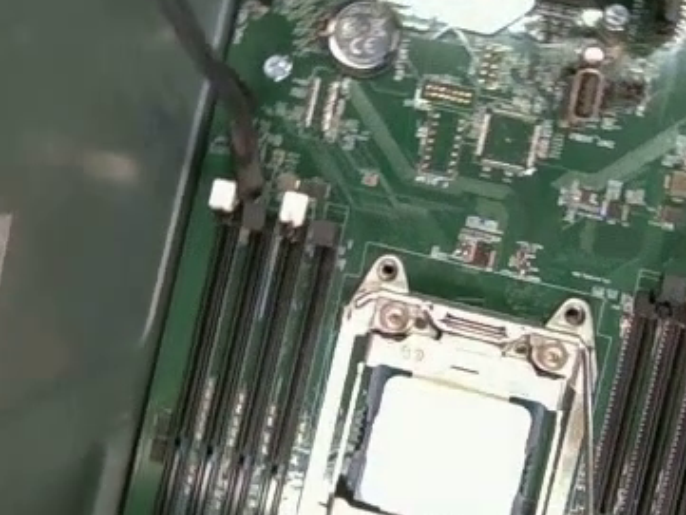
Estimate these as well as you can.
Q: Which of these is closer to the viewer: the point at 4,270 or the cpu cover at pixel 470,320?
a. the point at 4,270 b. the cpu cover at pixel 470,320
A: a
